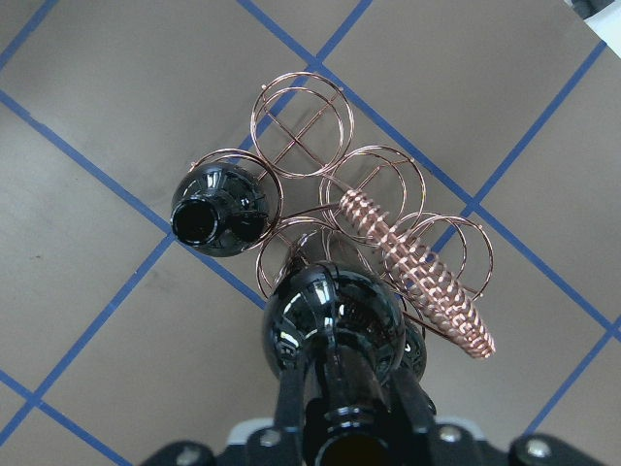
**Taking 40 cm as the threshold, is the spot at pixel [225, 39] beyond it from the camera?**
yep

**Taking 93 cm as the threshold, is the spot at pixel [12, 50] beyond it from the camera?**
nope

**Taking 90 cm as the threshold, is the spot at pixel [253, 302] beyond it from the camera?**
nope

**Taking 88 cm as the threshold, is the spot at pixel [469, 19] beyond it from the camera?**
nope

**Taking 96 cm as the threshold, is the spot at pixel [202, 268] beyond it from the camera?**
nope

